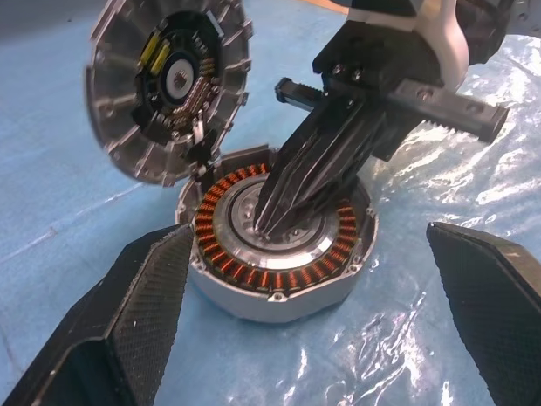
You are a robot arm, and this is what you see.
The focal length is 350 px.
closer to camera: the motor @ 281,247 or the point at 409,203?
In the depth comparison of the motor @ 281,247 and the point at 409,203, the closer one is the motor @ 281,247.

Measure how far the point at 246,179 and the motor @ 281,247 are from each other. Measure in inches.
distance from the point at 246,179 to the motor @ 281,247 is roughly 1.7 in

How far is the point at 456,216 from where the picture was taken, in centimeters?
Looking through the camera, the point at 456,216 is about 19.4 cm away.

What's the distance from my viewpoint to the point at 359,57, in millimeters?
Seen from the camera, the point at 359,57 lies at a depth of 143 mm.

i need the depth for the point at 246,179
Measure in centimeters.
From the viewpoint of this photo, the point at 246,179 is 17.5 cm away.

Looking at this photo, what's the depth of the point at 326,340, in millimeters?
Measured from the camera, the point at 326,340 is 147 mm away.

